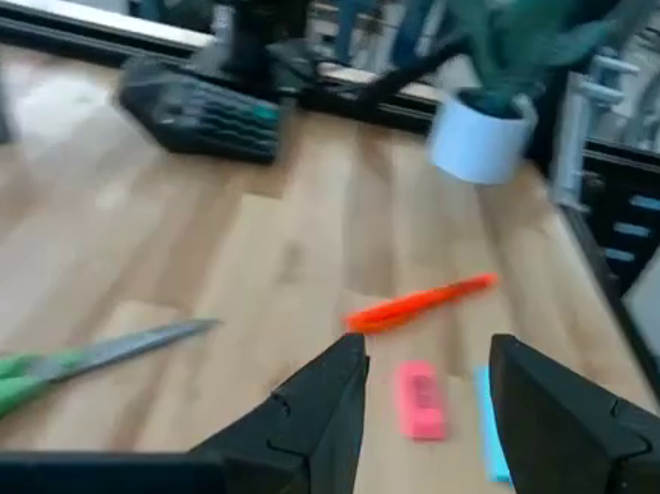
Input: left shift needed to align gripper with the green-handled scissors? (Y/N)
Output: Y
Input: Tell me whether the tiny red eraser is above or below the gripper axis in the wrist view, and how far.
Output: In the wrist camera image, the vertical offset of the tiny red eraser from the gripper's pointing line is 4.6 in down.
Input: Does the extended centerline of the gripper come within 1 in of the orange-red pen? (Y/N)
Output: N
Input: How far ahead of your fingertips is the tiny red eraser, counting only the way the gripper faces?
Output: Moving straight along its axis, the tool tip reaches the level of the tiny red eraser after 6.1 in.
